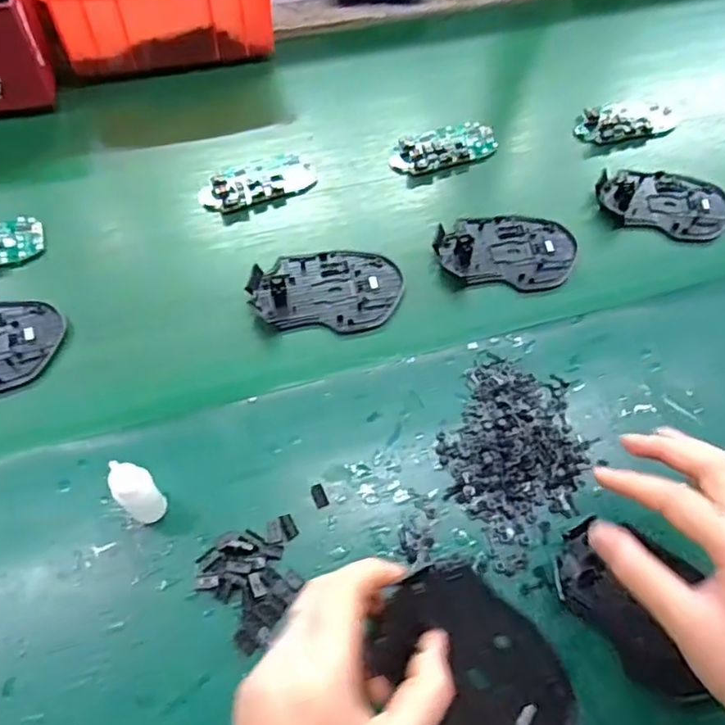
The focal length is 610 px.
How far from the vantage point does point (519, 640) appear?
0.310m

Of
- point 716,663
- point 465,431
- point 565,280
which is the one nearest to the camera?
point 716,663

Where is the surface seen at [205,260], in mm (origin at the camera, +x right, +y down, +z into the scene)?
(-121, -79, 473)

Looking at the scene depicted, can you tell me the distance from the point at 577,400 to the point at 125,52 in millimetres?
499

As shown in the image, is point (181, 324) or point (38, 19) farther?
point (38, 19)

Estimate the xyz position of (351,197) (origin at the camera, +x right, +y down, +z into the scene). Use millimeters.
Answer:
(-9, -143, 529)

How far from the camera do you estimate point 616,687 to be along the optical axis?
34.2 cm

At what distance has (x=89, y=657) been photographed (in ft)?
1.110

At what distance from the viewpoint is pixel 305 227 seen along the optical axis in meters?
0.504

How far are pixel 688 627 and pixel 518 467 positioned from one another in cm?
13.1

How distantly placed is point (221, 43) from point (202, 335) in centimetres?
31.6

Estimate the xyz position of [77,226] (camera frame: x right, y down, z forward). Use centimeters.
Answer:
(-22.9, -10.9, 49.2)

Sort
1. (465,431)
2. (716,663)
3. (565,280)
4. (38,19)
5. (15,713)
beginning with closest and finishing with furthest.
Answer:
(716,663)
(15,713)
(465,431)
(565,280)
(38,19)

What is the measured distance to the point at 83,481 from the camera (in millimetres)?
385

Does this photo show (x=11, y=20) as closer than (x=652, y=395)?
No

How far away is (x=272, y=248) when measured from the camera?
19.07 inches

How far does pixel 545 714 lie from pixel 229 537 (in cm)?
19.3

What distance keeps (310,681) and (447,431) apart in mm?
201

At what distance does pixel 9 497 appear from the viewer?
377mm

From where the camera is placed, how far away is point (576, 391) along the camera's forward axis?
430 millimetres

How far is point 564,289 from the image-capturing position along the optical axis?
47.8cm

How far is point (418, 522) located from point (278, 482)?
0.091 meters

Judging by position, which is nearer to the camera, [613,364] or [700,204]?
[613,364]
